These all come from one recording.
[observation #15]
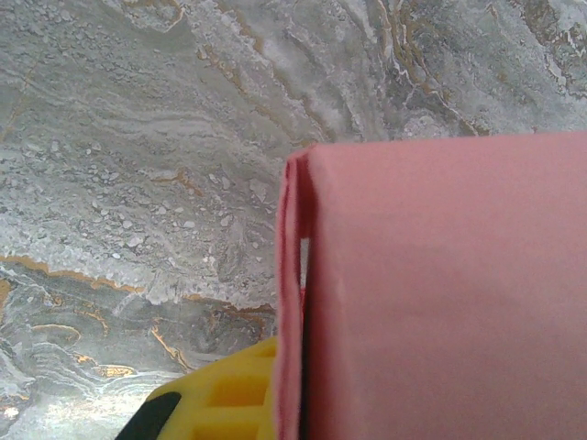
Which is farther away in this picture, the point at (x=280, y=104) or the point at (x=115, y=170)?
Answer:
The point at (x=280, y=104).
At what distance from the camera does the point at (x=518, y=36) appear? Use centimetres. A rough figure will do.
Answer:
23 cm.
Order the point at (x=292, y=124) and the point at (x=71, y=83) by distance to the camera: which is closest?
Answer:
The point at (x=71, y=83).
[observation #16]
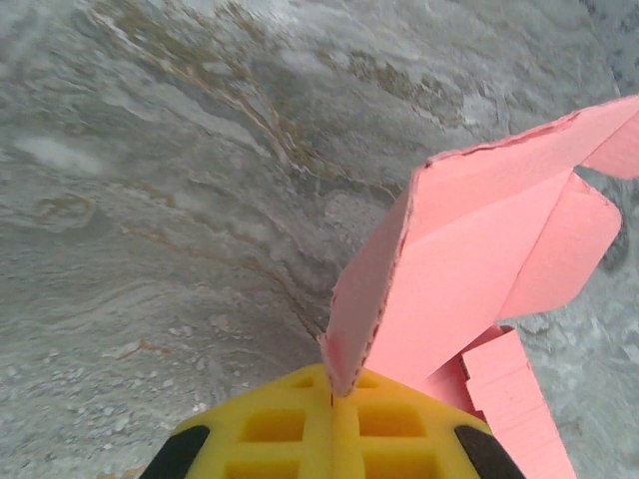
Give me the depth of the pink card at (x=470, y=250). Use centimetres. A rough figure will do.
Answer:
15 cm.
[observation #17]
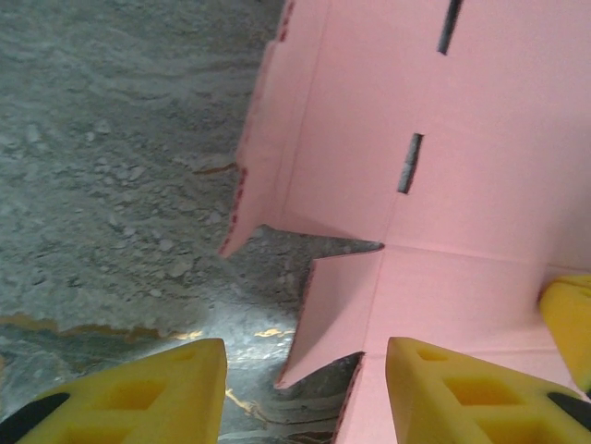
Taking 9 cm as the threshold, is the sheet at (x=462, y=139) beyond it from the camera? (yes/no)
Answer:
Yes.
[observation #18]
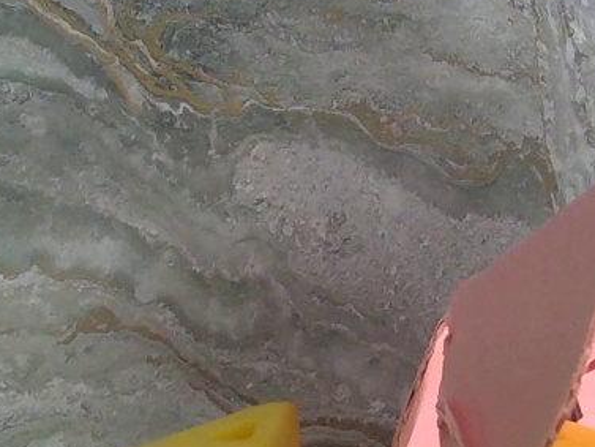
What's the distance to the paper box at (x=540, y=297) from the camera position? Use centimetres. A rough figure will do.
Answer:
7 cm.
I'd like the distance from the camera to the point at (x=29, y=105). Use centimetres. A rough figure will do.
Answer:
18 cm.
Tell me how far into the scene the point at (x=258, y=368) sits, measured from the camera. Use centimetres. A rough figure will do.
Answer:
20 cm.
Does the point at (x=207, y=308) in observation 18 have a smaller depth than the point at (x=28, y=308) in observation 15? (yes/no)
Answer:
No.
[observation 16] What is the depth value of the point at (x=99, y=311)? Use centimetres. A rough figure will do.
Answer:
17 cm.
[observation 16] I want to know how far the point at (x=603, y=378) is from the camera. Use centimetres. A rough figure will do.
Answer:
35 cm.
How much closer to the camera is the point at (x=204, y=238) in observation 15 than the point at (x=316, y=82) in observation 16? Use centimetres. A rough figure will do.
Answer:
10 cm.
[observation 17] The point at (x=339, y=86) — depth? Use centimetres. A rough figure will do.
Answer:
11 cm.
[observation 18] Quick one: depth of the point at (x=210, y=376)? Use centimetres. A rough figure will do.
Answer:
19 cm.
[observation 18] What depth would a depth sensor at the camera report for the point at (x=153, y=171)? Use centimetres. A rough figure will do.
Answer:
19 cm.
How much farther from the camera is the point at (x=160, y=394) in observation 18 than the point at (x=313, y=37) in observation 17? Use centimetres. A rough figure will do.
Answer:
8 cm.
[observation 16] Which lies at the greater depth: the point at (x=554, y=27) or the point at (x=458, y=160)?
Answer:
The point at (x=554, y=27).
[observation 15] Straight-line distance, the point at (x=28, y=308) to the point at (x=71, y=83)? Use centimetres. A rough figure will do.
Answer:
9 cm.
